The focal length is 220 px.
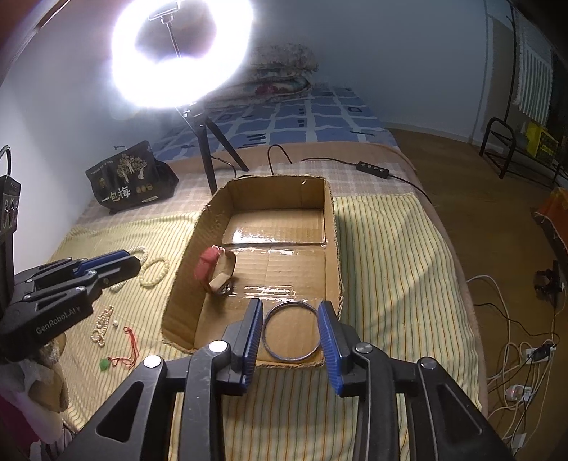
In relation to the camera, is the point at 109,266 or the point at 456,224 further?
the point at 456,224

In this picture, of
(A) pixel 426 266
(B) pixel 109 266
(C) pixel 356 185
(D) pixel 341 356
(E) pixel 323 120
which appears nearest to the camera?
(D) pixel 341 356

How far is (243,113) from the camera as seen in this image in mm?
915

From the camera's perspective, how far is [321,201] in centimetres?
35.1

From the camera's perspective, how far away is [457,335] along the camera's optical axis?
188mm

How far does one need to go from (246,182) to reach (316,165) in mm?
191

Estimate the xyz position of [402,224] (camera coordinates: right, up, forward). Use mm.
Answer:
(186, 11, 314)

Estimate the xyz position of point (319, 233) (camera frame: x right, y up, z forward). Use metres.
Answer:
(0.051, -0.005, 0.323)

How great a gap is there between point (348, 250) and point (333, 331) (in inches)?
8.71

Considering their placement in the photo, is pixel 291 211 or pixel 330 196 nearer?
pixel 330 196

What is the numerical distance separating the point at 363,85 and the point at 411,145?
555mm

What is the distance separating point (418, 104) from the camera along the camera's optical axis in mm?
1281

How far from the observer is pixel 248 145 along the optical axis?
63.5cm

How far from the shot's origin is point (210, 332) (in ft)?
0.78

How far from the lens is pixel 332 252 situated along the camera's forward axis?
0.25 meters

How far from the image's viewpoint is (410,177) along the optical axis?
0.42 metres

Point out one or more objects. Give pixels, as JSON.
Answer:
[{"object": "green pendant", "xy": [104, 364]}, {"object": "bangle", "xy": [290, 331]}]

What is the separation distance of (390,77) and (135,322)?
1.85m
